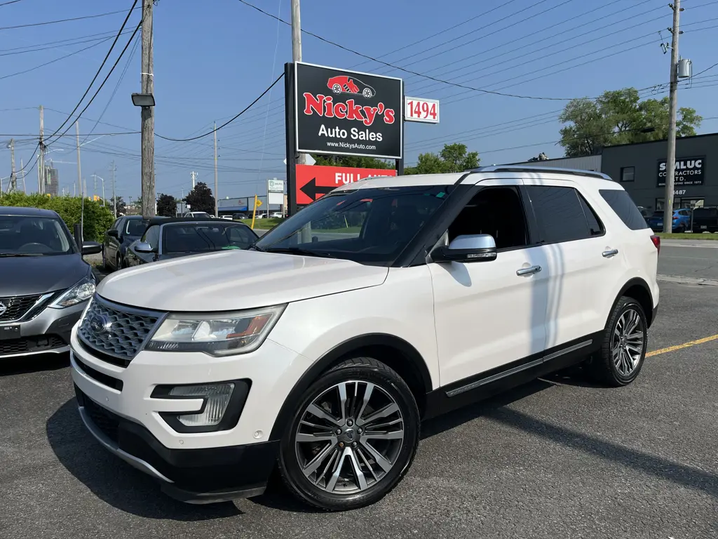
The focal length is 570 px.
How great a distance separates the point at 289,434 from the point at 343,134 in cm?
871

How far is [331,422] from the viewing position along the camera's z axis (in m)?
2.93

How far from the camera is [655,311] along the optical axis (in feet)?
17.7

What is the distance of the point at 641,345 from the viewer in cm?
514

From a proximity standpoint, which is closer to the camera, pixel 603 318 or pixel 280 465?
pixel 280 465

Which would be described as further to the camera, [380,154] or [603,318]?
[380,154]

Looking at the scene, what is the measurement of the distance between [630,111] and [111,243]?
244 ft

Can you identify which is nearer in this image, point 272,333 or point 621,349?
point 272,333

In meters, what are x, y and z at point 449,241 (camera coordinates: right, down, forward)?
(0.58, -0.18, 3.67)

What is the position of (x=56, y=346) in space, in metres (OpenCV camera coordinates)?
(-2.80, 0.71, 5.31)

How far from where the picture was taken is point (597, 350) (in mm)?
4684

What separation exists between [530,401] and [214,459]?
2897mm

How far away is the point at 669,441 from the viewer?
3850 millimetres

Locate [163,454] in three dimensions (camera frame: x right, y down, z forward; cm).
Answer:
(-88, 84, 259)

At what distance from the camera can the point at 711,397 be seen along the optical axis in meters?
4.75

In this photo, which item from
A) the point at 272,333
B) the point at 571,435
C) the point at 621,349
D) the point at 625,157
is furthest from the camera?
the point at 625,157

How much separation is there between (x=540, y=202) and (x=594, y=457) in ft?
6.01

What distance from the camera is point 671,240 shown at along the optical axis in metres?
28.3

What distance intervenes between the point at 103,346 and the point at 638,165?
51.7 m

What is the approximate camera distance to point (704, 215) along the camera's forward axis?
121ft

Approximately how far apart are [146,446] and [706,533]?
8.82ft

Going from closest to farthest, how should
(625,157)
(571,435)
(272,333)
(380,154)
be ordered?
(272,333), (571,435), (380,154), (625,157)

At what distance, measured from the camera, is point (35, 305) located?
520 cm
